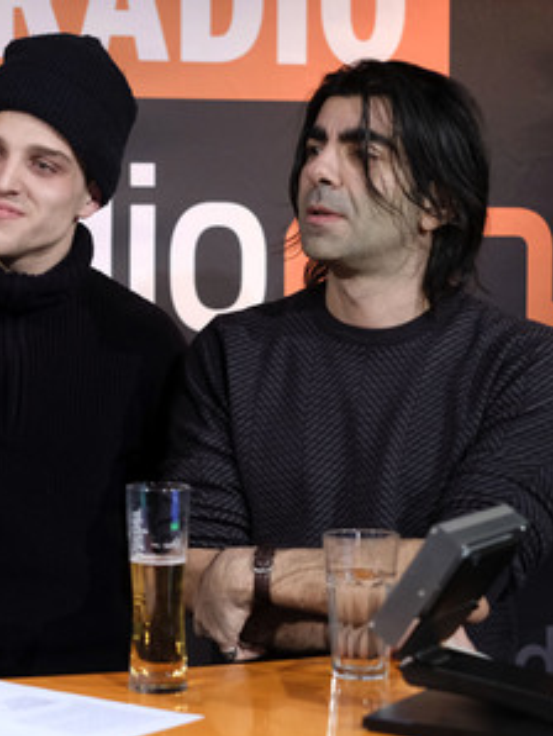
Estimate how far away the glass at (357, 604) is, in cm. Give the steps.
Opposite edges: (362, 528), (362, 680)
Real span ~ 15.3 cm
Span in pixels = 680 - 528 = 152 px
Focal length ~ 1640 px
Depth = focal length * real span / span in pixels = 1640 * 15.3 / 152 = 165.1 cm
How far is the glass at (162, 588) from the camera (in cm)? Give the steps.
Opposite edges: (158, 482), (158, 693)
Real span ~ 20.6 cm
Span in pixels = 693 - 482 = 211 px
Depth = focal length * real span / span in pixels = 1640 * 20.6 / 211 = 160.1 cm
